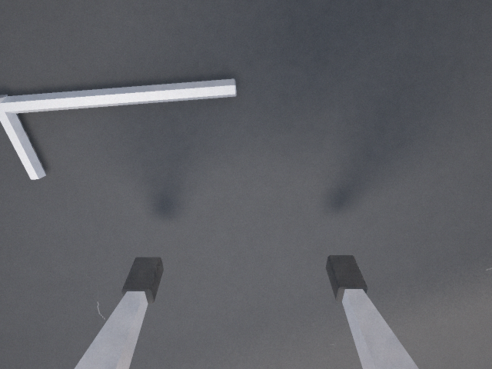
left-right and up-down from the gripper axis to the hex key = left by 5.1 cm, up by 6.1 cm
fingertip plane to the hex key = 1.5 cm
Wrist-cam up/down from the tool axis toward pixel (384, 98) = up
